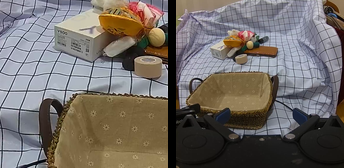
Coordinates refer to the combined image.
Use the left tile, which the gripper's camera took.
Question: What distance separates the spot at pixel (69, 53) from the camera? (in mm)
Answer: 440 mm

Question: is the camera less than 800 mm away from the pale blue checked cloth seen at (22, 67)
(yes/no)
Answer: yes

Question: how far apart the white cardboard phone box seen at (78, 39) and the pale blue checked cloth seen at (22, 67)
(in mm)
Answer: 119 mm

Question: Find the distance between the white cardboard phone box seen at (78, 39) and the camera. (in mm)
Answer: 407 mm

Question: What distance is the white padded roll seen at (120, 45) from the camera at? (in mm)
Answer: 398 mm

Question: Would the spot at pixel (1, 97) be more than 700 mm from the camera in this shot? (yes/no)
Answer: no

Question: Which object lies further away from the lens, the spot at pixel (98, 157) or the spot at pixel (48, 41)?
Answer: the spot at pixel (48, 41)

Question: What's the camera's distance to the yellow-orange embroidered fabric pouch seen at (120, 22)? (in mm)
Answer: 367 mm

